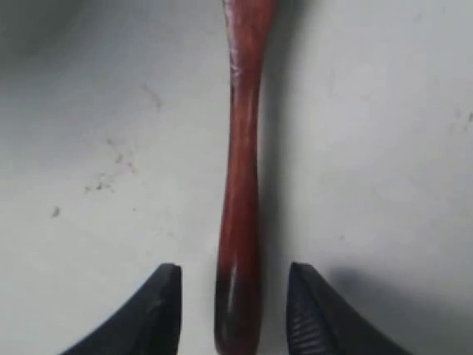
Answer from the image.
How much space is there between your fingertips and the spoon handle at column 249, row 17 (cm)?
I'd put it at 8cm.
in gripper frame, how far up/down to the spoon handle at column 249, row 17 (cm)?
Move 7cm up.
